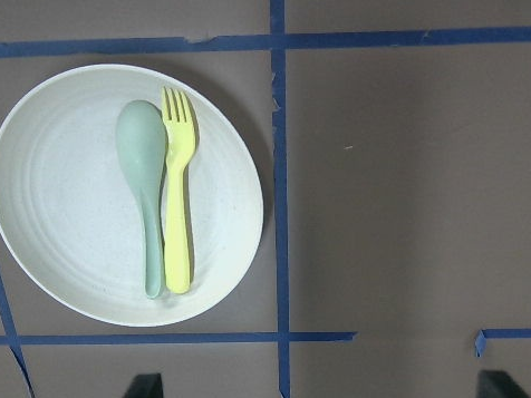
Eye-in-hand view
**The plate less wide than 0.11m?**
Nope

**Along the viewing direction, how far away is the plate? (Unit: m) Reply in plain English.**
0.404m, roughly.

